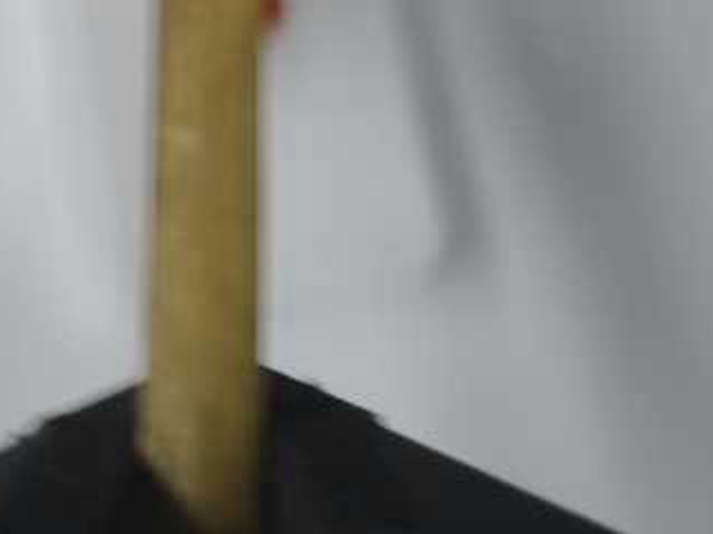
how far between the spot at column 166, row 483 and the spot at column 200, row 387
I need it in cm.
Answer: about 0.8 centimeters
Please tell me the depth of the spot at column 166, row 483 as seen from the camera. I need it in cm.
Answer: about 11.7 centimeters
Tell me if the spot at column 293, row 182 is beyond 60 centimeters from the camera. Answer yes or no.
Answer: no
The spot at column 448, row 378 or the spot at column 240, row 135: which one is nearer the camera?
Answer: the spot at column 240, row 135
Quick check: how far is the spot at column 293, row 182 from the spot at column 99, row 463, in cm?
Answer: about 18.1 centimeters
Estimate how far from the lens the spot at column 99, row 463 is. I need it in cm.
Answer: about 10.5 centimeters
Report the depth value at the spot at column 200, row 387. I need it in cm.
Answer: about 11.8 centimeters
